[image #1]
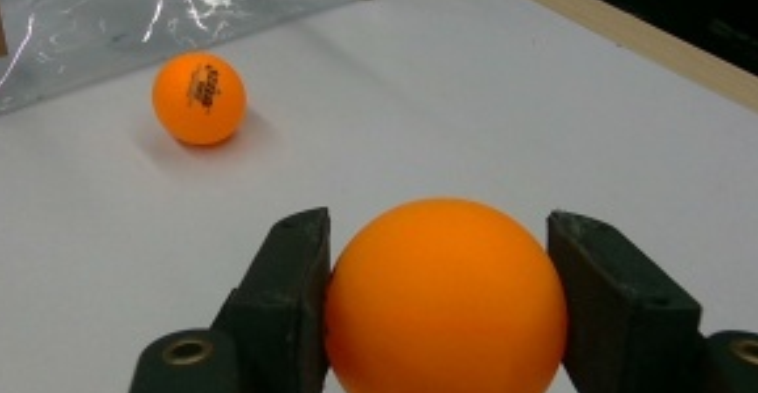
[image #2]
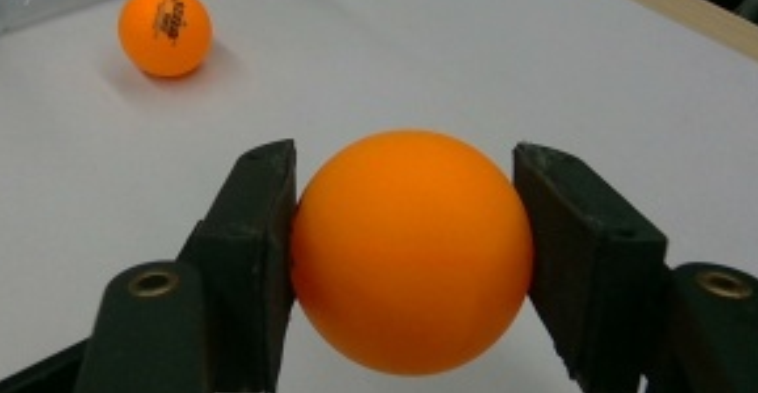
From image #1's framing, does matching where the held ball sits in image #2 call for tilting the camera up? no
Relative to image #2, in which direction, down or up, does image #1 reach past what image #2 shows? up
